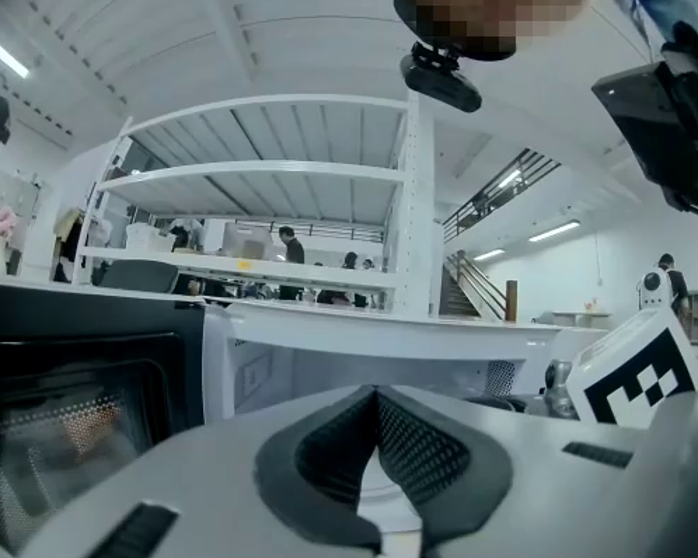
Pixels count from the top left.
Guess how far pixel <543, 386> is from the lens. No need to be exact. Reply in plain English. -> Its depth is about 15 centimeters.
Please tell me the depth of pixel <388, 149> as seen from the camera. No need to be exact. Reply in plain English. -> That's 115 centimeters.
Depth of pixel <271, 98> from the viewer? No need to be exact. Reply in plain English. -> Somewhere near 84 centimeters.
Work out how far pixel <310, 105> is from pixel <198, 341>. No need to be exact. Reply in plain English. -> The distance is about 118 centimeters.
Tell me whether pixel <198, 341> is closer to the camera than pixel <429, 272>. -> Yes
